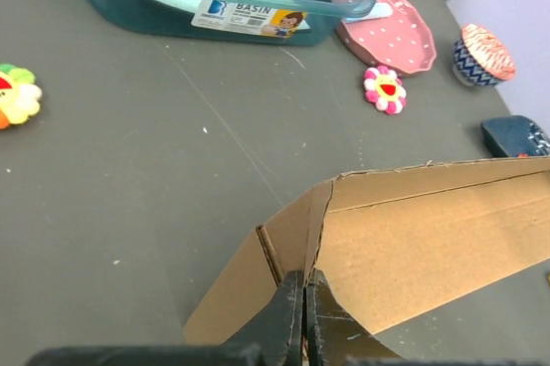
### Measure the gap from the fingertips to the cardboard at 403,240. I need it in inches.
2.9 inches

### The flower at 385,92 - right of the hand or not?
yes

### I'd like the distance from the camera to the flower at 385,92. I need it in inches.
20.8 inches

